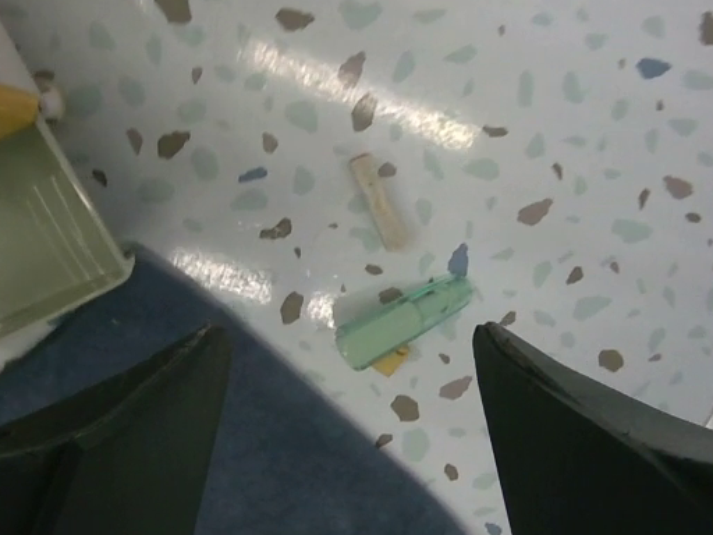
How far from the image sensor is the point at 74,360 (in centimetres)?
30.7

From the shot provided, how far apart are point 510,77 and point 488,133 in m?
0.032

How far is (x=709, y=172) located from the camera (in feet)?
1.071

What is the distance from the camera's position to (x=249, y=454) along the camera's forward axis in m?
0.336

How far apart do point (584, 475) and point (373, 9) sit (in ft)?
0.886

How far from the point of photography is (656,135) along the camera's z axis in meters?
0.318

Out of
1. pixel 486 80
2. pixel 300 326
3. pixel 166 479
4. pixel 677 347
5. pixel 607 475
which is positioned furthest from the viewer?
pixel 677 347

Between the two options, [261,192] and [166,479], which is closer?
[166,479]

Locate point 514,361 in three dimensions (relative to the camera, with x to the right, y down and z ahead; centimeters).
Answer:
(3.1, 1.8, 10.8)

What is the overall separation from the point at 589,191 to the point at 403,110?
122 mm

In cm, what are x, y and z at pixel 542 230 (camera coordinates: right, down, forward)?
(11.1, -2.2, 32.7)

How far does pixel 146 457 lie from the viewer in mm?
86

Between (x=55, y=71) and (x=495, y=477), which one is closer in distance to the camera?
(x=55, y=71)

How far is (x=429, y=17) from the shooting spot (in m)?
0.290

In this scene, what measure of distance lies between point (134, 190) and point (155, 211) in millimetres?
16

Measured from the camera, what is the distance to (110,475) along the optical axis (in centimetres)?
7.4

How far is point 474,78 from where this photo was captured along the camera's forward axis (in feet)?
0.986

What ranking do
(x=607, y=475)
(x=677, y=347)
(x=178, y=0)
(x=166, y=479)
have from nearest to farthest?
(x=607, y=475), (x=166, y=479), (x=178, y=0), (x=677, y=347)

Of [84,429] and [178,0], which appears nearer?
[84,429]

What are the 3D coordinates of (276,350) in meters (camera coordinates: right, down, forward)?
(-0.048, 0.050, 0.332)

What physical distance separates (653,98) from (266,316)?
0.258 meters

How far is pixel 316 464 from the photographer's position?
1.119ft

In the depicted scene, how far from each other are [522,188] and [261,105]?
0.513 feet
